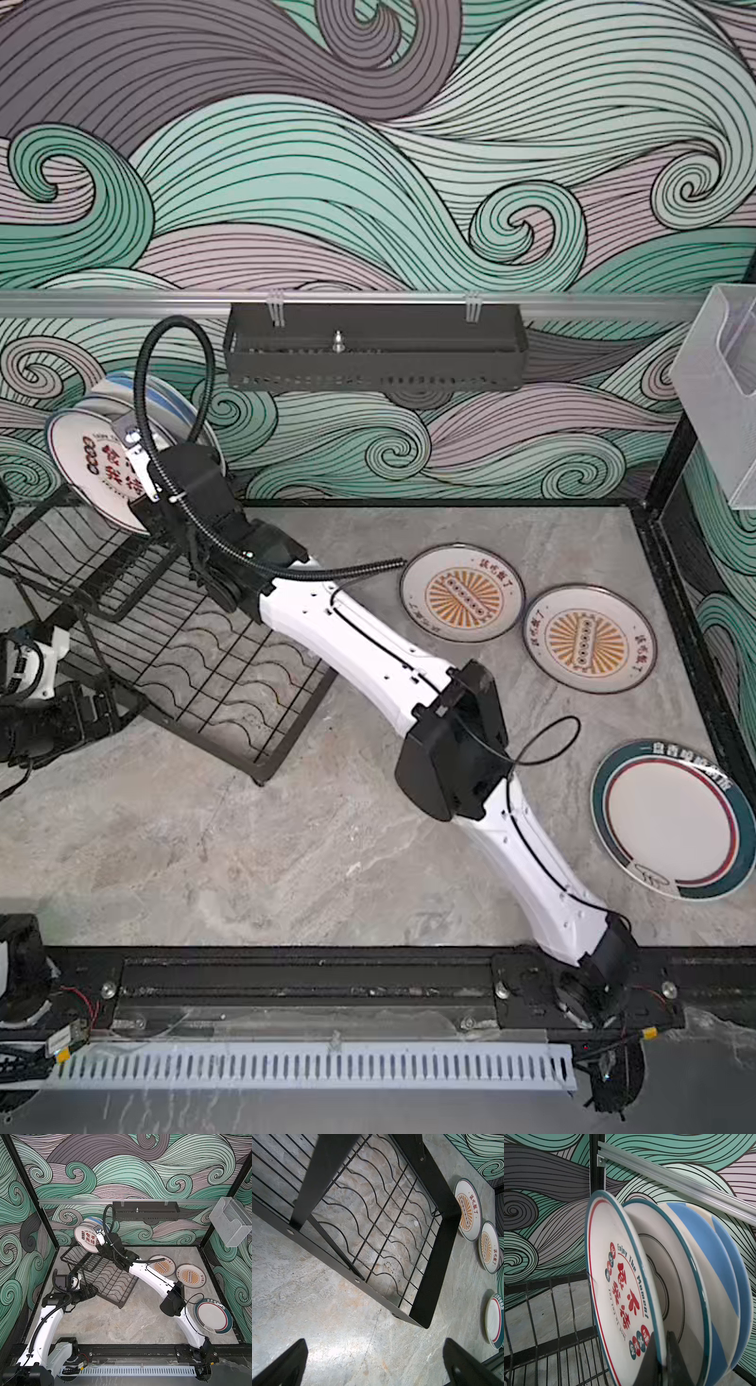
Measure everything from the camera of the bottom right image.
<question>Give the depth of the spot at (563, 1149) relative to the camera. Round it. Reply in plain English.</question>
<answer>41cm, roughly.</answer>
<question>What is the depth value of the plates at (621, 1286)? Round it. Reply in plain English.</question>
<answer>Its depth is about 17cm.</answer>
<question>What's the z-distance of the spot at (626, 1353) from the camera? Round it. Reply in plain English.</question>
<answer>Around 18cm.</answer>
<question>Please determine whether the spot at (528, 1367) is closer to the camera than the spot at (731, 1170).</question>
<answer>No</answer>
